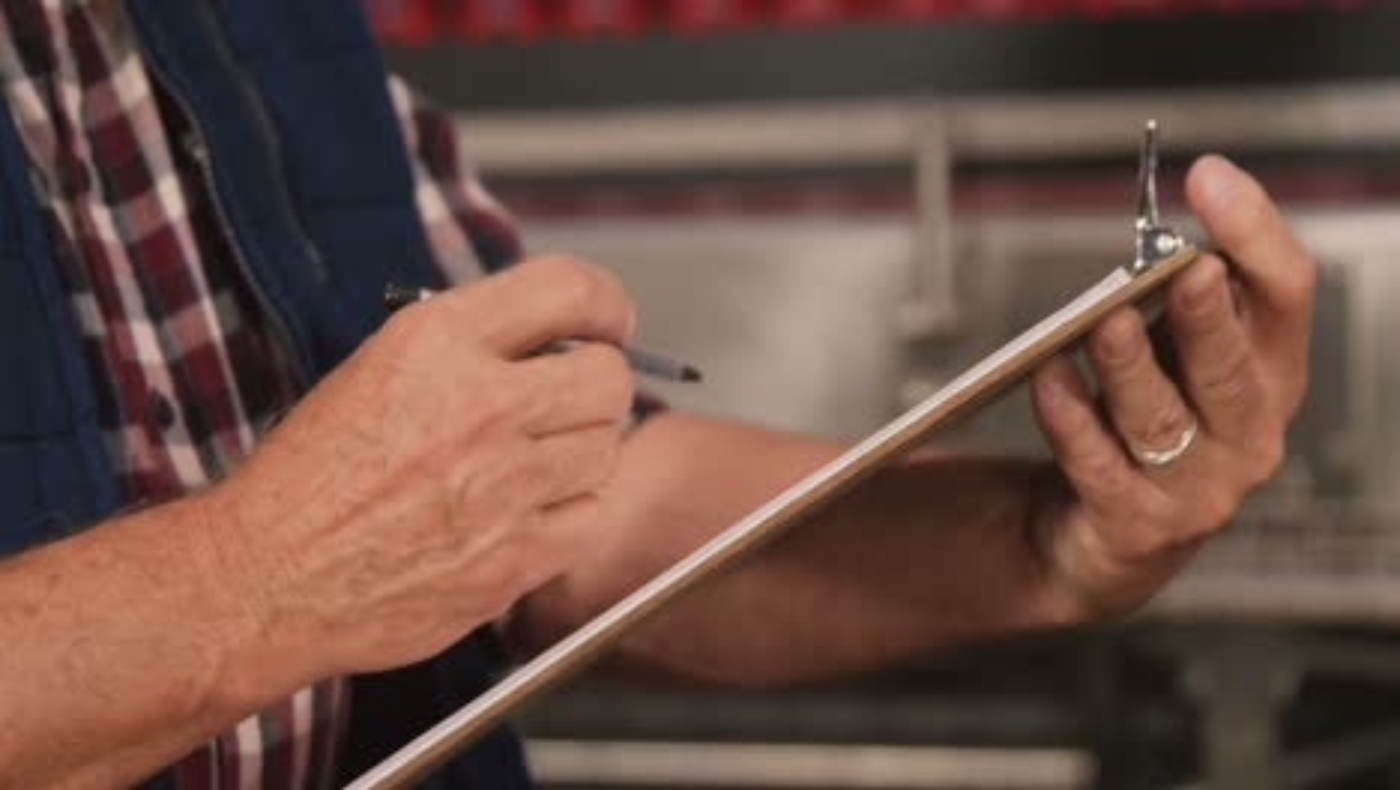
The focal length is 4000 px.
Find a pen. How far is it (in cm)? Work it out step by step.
Location: (629, 354)
Endpoints: (384, 291), (701, 378)
Size in the image = √((701 - 384)² + (378 - 291)²) = 329 px
Actual size ≈ 8.8 cm
Distance from the camera = focal length · actual size / size in the image = 4000 · 8.8 / 329 = 107.0 cm
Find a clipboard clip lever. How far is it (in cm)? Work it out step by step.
Location: (1147, 210)
Endpoints: (1150, 121), (1150, 267)
Size in the image = 267 - 121 = 146 px
Actual size ≈ 3.8 cm
Distance from the camera = focal length · actual size / size in the image = 4000 · 3.8 / 146 = 104.1 cm
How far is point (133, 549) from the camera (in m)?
1.012
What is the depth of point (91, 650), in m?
0.998
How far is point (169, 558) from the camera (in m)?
1.012
